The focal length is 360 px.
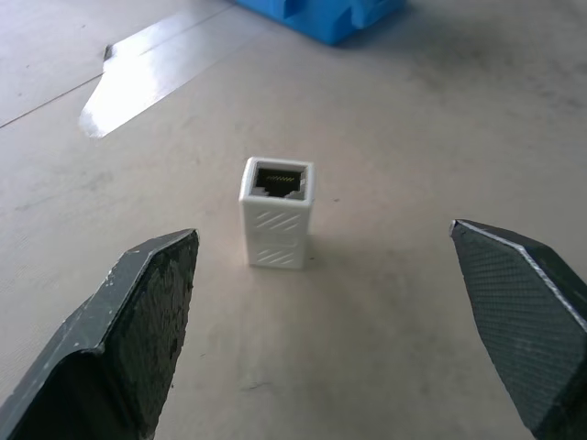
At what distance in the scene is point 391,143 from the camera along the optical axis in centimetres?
17.3

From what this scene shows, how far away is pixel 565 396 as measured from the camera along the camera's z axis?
60 mm

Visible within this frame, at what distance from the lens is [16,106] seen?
0.180 metres

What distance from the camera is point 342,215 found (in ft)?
0.476

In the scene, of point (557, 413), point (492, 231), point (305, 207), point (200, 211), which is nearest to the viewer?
point (557, 413)

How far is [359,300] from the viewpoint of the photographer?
12.5 cm

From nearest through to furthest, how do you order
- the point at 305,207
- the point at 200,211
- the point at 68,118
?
the point at 305,207 < the point at 200,211 < the point at 68,118

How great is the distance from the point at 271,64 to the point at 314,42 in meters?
0.036

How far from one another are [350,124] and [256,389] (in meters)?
0.129

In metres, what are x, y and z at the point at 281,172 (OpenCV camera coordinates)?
(-0.004, -0.015, 0.115)

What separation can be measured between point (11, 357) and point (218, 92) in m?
0.146

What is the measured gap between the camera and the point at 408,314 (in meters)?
0.121

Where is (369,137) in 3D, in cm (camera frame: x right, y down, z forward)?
(3.6, -4.0, 17.5)

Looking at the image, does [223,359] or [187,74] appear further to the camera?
[187,74]

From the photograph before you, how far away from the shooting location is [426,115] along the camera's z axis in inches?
7.38

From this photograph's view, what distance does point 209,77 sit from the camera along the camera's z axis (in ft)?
0.657

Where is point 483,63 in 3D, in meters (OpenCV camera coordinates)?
(0.116, -0.096, 0.220)

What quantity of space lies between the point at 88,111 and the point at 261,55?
0.101 meters

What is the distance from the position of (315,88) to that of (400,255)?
10.9 centimetres

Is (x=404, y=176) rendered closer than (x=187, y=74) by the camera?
Yes

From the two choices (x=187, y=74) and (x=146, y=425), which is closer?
(x=146, y=425)

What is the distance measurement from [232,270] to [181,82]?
12.2 centimetres

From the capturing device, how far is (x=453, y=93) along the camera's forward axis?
0.200m
